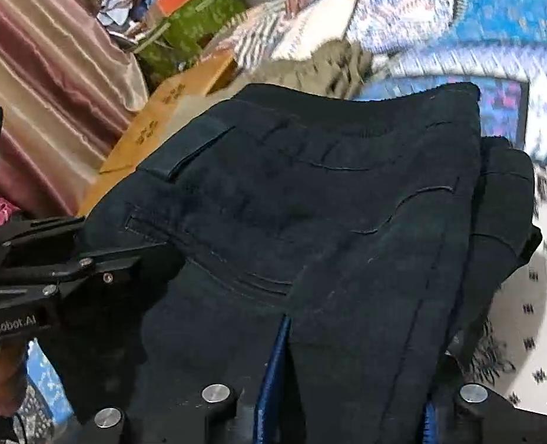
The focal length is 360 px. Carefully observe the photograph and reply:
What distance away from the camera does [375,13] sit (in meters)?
0.469

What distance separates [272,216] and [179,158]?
0.062m

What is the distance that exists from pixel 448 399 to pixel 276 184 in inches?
5.06

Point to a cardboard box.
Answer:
(174, 112)

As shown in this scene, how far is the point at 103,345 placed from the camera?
16.1cm

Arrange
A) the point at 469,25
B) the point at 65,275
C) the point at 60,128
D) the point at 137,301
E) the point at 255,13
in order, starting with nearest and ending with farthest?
the point at 65,275
the point at 137,301
the point at 469,25
the point at 255,13
the point at 60,128

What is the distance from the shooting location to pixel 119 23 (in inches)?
62.40

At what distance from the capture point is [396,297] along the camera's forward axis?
9.6 cm

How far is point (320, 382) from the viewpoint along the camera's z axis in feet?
0.296

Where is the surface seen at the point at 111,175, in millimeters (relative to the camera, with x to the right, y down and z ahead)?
(-410, -116, 843)

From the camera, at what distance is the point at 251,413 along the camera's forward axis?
72 millimetres

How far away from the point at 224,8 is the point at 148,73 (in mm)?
521

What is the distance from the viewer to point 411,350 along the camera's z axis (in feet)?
0.273

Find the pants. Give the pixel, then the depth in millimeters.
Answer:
[327,212], 163 millimeters

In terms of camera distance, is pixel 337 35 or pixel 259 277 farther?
pixel 337 35

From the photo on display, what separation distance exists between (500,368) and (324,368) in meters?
0.108

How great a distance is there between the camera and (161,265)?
17.4 centimetres

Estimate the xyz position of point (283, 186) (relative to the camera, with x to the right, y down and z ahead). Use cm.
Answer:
(0.5, -1.7, 17.6)

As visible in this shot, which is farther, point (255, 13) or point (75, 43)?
point (75, 43)
